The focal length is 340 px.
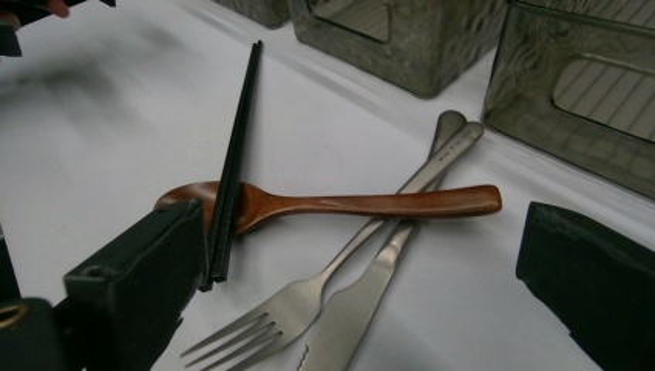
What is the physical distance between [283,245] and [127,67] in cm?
27.3

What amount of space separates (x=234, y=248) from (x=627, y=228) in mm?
194

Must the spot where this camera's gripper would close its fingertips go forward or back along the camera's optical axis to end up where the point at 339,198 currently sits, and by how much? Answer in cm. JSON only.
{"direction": "forward", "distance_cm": 5.9}

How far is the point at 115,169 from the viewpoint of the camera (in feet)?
0.787

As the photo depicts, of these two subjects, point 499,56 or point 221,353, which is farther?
point 499,56

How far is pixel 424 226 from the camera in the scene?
173 mm

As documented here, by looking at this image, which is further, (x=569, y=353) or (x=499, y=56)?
(x=499, y=56)

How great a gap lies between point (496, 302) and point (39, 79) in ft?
1.464

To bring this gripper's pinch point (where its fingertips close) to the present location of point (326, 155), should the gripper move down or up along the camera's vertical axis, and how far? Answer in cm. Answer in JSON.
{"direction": "up", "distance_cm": 2.6}

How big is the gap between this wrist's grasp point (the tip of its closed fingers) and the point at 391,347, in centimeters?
7.1

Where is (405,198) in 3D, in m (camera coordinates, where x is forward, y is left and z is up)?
(0.164, -0.038, -0.006)

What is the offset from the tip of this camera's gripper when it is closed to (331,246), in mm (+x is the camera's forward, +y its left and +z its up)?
(63, 7, -25)

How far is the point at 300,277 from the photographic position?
0.167 meters

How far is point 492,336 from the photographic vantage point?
5.41 inches

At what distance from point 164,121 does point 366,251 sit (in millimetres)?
195

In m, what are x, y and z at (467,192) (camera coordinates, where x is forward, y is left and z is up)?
(0.156, -0.065, -0.003)

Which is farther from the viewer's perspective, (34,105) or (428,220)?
(34,105)

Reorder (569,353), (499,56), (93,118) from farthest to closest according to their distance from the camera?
(93,118)
(499,56)
(569,353)

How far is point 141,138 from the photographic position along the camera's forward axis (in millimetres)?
257

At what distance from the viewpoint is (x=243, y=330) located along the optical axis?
0.156m

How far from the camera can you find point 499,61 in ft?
0.572

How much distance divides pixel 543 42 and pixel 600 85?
9.7cm

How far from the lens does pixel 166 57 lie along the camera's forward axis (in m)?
0.328

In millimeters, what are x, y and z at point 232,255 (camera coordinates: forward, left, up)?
(181, 51, -38)

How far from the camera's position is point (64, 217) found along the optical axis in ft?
0.720

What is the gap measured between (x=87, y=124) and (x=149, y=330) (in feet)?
0.937

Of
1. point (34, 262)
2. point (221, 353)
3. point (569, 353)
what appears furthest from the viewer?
point (34, 262)
